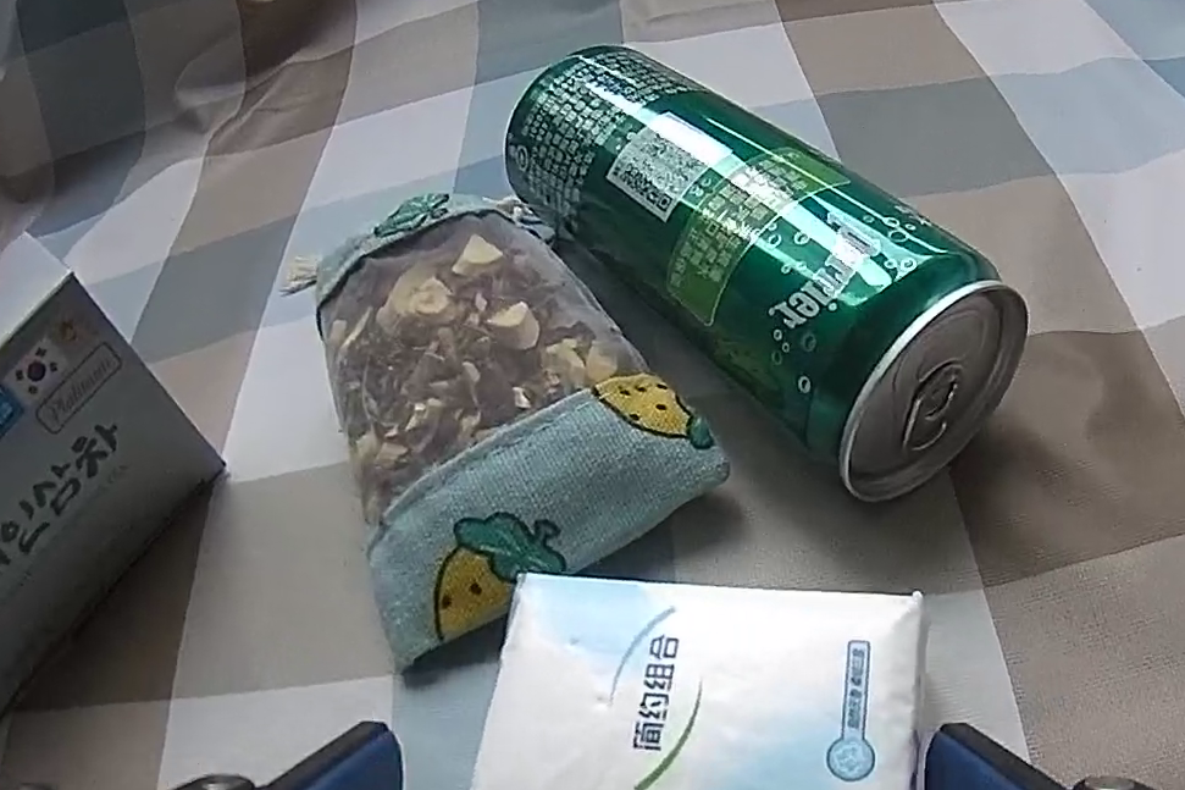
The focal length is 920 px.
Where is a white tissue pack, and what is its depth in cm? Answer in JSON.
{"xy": [708, 747], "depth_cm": 12.2}
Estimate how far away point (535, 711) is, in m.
0.13
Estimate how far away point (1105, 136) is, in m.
0.25
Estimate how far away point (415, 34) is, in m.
0.36
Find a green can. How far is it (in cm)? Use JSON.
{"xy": [769, 281], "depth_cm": 17.4}
